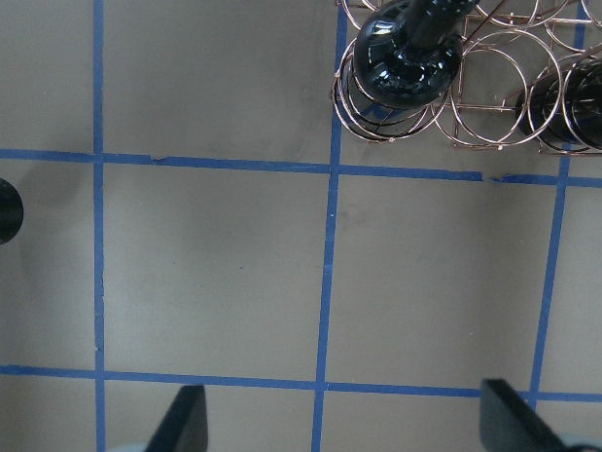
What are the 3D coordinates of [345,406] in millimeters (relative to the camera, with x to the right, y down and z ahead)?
(50, 202, 502)

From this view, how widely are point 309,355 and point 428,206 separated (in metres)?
0.21

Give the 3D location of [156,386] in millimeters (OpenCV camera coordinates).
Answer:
(-161, 178, 504)

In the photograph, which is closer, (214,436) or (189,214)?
(189,214)

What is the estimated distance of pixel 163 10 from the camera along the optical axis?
444 millimetres

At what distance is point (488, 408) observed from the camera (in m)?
0.14

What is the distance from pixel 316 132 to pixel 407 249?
0.508 ft

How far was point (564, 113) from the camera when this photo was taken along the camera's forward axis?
1.120 ft

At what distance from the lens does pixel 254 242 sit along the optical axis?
47.7 cm

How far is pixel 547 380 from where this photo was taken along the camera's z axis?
1.612ft

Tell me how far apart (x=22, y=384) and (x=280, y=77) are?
441 millimetres

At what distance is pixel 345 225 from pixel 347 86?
0.15 meters

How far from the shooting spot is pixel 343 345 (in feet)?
1.61

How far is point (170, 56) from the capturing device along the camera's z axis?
1.478 ft

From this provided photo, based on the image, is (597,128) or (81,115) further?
(81,115)

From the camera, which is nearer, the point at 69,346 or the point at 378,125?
the point at 378,125

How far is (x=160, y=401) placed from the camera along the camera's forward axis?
0.51 m

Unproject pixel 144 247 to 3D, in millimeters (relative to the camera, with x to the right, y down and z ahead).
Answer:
(-166, 23, 481)

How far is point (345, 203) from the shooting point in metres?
0.47

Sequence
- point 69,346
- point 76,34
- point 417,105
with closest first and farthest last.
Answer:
point 417,105 < point 76,34 < point 69,346

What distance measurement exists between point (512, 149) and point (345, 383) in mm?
305

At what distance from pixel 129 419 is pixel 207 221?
0.24m

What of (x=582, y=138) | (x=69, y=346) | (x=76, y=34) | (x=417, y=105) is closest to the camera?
(x=417, y=105)
